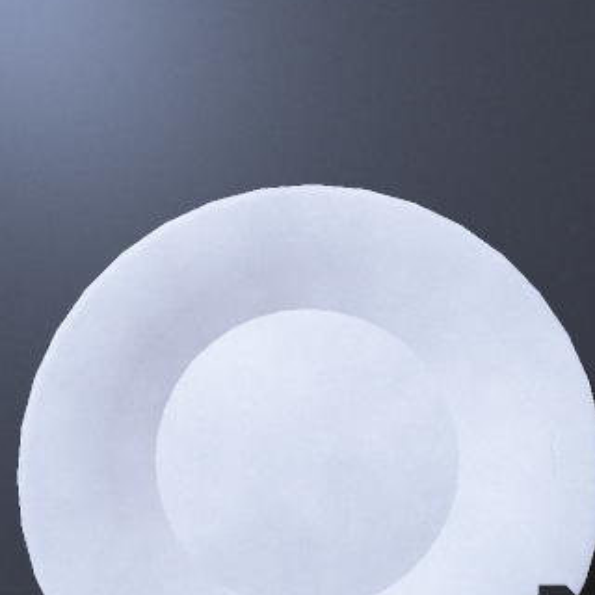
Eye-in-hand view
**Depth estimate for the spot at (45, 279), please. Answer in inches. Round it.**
About 8 inches.

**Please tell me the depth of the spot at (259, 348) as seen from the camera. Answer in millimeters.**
204 millimeters, roughly.

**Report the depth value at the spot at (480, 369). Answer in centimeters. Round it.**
It's roughly 20 centimeters from the lens.

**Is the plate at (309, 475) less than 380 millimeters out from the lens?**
Yes.

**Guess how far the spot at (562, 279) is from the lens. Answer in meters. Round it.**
Looks like 0.21 meters.

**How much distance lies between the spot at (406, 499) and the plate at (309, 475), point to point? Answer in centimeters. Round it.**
About 3 centimeters, straight-line.

